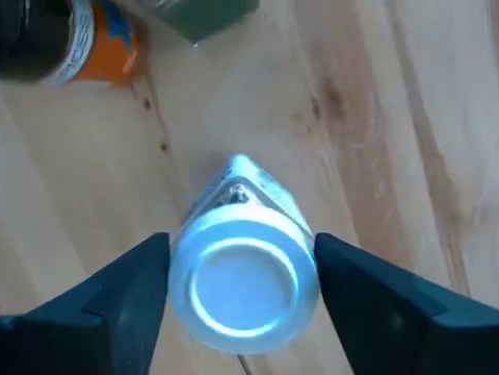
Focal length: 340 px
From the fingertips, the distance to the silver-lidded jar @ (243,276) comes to 2.0 centimetres.
